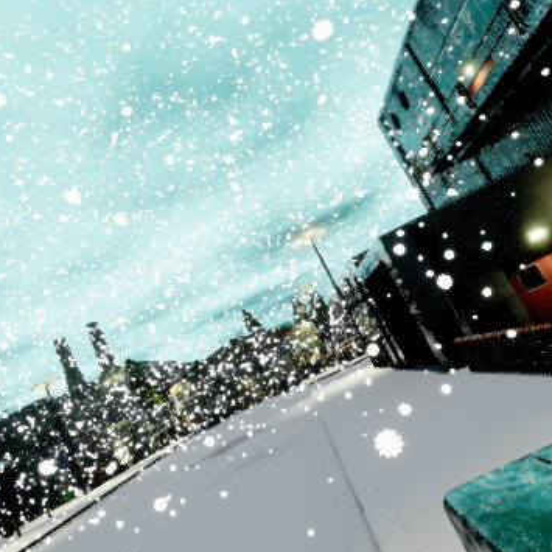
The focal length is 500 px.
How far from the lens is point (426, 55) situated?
25.9 meters

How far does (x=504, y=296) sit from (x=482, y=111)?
289 inches

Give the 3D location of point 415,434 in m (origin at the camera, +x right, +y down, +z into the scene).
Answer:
(2.77, 3.23, 10.35)

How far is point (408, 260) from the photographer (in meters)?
16.9

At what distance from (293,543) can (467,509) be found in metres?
5.82

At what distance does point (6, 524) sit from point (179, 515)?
28.3m

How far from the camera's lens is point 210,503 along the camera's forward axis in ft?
47.1

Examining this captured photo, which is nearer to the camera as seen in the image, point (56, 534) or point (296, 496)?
point (296, 496)

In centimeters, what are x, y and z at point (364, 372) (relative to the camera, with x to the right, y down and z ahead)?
(553, 627, 3271)

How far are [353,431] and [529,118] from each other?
1494 centimetres

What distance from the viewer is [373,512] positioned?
6.89 metres

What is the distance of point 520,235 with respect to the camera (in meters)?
17.2

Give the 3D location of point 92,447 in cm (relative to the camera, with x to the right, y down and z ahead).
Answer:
(-2123, 1967, 5491)

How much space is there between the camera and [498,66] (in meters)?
15.9

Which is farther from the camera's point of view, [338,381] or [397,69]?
[338,381]

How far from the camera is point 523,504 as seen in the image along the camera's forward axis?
109 inches

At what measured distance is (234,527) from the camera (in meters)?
10.5

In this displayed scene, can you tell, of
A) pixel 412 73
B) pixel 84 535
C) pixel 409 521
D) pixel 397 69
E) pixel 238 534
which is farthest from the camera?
pixel 397 69

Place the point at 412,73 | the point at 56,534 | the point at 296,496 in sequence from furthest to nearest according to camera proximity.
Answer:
the point at 412,73
the point at 56,534
the point at 296,496

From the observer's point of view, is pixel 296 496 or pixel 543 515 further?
pixel 296 496

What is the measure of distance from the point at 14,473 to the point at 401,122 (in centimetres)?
4712

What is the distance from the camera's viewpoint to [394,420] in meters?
12.8

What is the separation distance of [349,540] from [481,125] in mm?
18684
